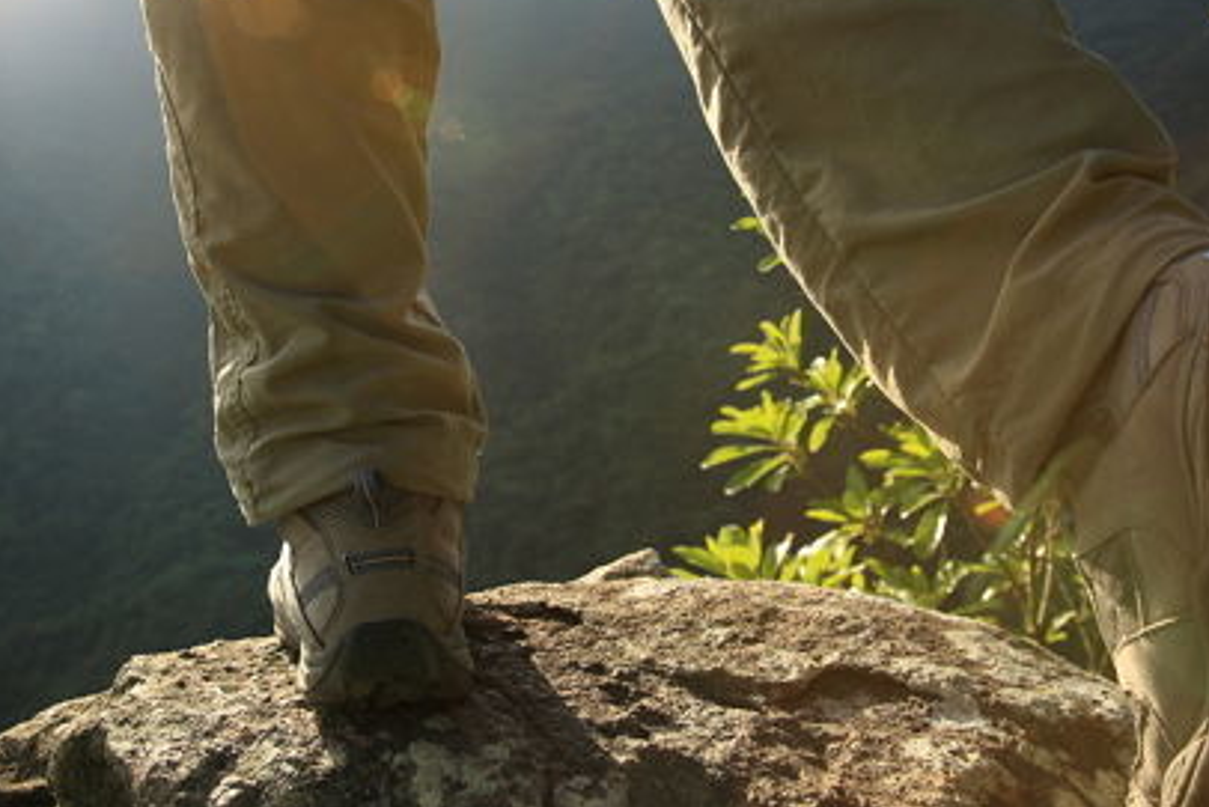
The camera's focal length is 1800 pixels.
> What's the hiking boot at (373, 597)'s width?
roughly 9.6 cm
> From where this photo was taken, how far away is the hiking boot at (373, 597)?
90.2 cm from the camera.
